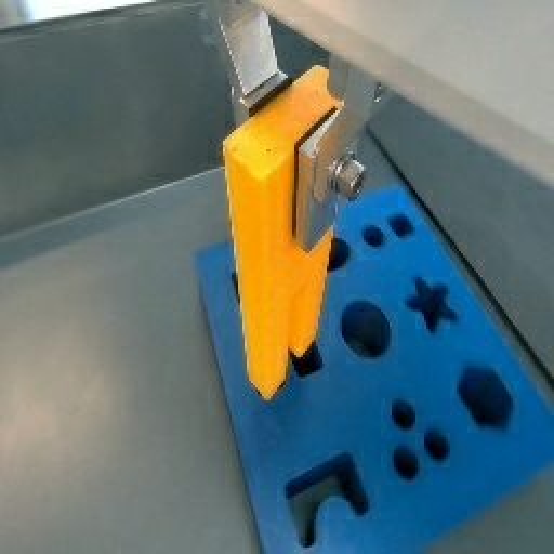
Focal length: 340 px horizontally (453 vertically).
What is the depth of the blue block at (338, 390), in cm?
27.7
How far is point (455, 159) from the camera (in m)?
0.399
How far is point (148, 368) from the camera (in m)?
0.315
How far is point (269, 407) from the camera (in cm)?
25.1
